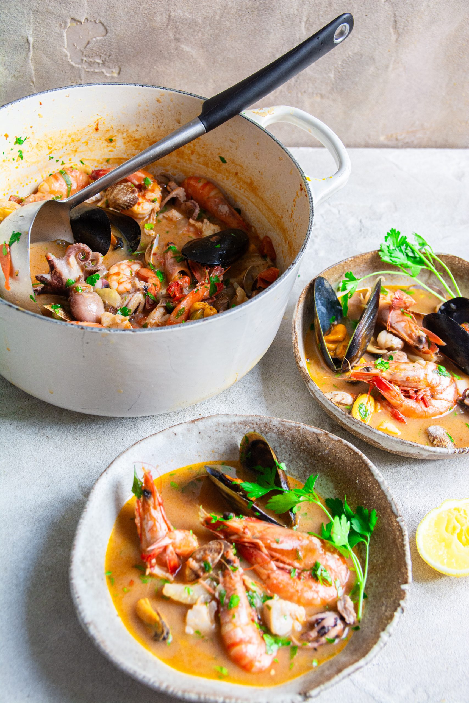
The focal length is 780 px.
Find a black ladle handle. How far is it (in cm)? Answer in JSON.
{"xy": [228, 103], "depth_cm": 54.8}
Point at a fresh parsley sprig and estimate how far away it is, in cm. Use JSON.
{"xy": [332, 531], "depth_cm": 44.9}
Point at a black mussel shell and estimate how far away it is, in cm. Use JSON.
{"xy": [325, 316], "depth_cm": 56.7}
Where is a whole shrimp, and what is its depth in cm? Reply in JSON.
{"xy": [284, 557], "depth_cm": 44.2}
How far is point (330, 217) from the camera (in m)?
0.725
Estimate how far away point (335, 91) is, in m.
0.765
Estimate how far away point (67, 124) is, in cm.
61.1
